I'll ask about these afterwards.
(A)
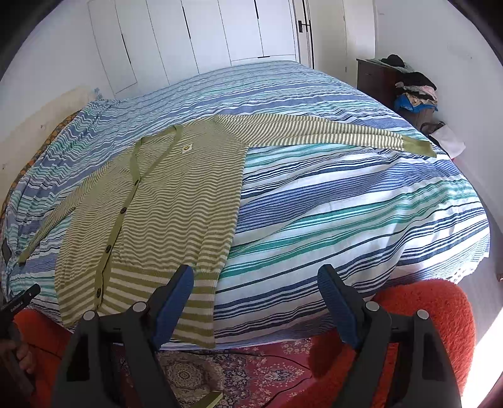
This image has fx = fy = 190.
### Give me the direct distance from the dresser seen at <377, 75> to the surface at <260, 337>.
Just about 197.2 centimeters.

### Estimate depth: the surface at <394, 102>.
Approximately 116.5 centimeters.

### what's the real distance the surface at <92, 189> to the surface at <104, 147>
That's roughly 36.3 centimeters.

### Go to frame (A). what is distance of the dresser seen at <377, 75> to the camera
Close to 110.0 centimeters.

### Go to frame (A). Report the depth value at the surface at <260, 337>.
About 18.9 centimeters.

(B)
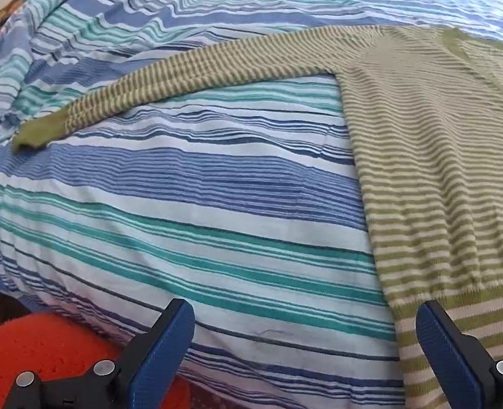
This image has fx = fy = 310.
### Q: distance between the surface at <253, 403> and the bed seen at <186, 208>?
I'd say 13.7 centimeters.

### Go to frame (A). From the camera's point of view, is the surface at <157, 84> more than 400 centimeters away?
No

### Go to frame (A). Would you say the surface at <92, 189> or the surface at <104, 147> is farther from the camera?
The surface at <104, 147>.

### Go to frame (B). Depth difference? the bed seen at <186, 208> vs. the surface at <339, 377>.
Close to 6.7 centimeters.

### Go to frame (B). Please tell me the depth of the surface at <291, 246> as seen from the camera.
18.3 centimeters.

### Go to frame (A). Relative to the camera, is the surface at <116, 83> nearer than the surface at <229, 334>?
No

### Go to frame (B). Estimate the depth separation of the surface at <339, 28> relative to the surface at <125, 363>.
It's 33.1 centimeters farther away.

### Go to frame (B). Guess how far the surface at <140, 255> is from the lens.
Its depth is about 19.4 centimeters.

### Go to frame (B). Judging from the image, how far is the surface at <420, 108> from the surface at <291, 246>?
Close to 19.2 centimeters.

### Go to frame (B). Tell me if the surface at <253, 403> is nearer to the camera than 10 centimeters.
No

